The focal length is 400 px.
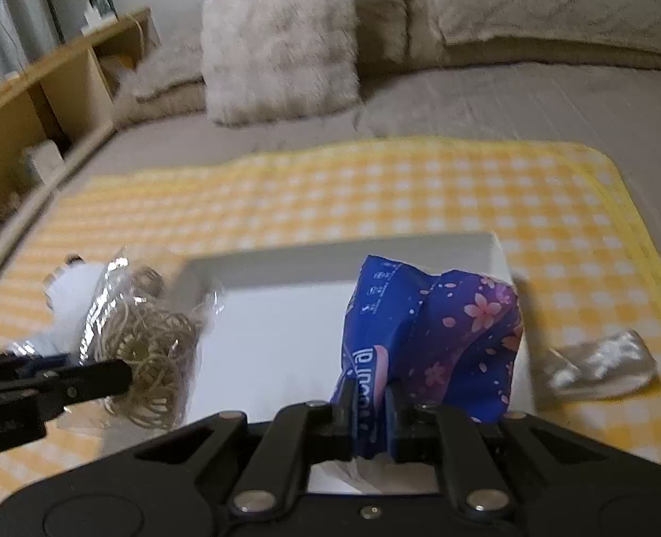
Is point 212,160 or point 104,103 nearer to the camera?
point 212,160

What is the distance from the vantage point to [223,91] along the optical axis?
754 mm

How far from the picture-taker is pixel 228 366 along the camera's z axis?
0.352 meters

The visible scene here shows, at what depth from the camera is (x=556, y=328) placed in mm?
295

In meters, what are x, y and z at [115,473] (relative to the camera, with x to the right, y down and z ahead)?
(-0.040, 0.036, 0.057)

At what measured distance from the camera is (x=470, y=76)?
0.730 m

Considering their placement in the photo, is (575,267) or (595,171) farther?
(595,171)

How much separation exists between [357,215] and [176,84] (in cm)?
69.4

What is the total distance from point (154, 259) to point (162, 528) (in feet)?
1.729

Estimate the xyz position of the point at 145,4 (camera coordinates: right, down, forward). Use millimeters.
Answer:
(-654, -896, 1025)

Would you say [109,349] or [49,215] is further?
[49,215]

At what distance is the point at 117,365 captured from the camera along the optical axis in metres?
0.180

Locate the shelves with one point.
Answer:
(19, 104)

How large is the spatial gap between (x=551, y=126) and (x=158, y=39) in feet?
4.126

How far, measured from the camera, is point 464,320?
0.494 ft

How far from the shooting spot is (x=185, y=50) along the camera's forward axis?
824 millimetres

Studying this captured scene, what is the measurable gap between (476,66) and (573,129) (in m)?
0.352

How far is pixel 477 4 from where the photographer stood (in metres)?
0.676
